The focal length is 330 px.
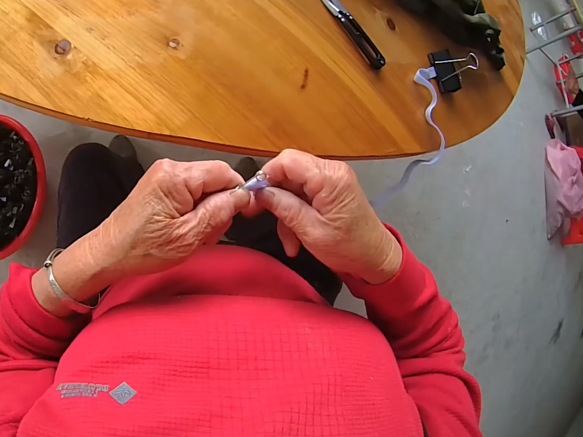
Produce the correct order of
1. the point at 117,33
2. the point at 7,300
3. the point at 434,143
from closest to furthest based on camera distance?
1. the point at 7,300
2. the point at 117,33
3. the point at 434,143

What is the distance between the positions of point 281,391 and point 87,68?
0.286 meters

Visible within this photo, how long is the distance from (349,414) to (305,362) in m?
0.050

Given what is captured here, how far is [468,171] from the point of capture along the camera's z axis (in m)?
1.341

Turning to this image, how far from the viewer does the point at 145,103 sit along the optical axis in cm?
23.0

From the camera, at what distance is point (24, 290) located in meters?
0.187

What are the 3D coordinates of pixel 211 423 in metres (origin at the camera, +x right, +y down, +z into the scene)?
(-0.036, 0.115, 0.152)

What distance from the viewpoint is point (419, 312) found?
0.276m

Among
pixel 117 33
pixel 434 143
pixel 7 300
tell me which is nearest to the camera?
pixel 7 300

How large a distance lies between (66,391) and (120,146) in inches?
31.86

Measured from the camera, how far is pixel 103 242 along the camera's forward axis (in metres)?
0.181

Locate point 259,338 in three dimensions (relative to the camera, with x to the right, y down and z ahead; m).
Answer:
(-0.018, 0.082, 0.212)

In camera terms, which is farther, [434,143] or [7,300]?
[434,143]

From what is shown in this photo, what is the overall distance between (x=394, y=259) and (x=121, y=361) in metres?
0.204

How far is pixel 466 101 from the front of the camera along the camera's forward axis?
0.366 metres

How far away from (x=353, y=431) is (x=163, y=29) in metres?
0.342

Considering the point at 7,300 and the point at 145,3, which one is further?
the point at 145,3

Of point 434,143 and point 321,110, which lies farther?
point 434,143

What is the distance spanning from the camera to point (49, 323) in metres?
0.191

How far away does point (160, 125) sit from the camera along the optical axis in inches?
9.25

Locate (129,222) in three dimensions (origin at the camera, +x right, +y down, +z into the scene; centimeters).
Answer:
(-9.7, 0.3, 17.9)

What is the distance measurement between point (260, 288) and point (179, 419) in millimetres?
151

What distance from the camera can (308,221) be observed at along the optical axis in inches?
8.95
